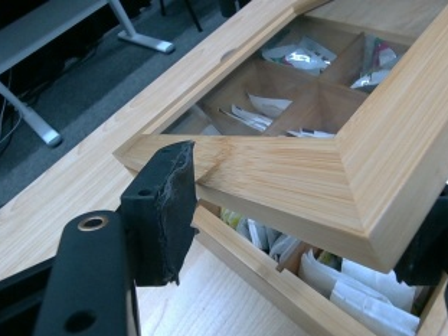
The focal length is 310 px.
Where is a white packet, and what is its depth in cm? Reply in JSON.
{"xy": [391, 323], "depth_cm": 14.3}
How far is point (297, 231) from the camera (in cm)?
9.0
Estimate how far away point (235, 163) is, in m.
0.126
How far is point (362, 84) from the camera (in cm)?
26.5
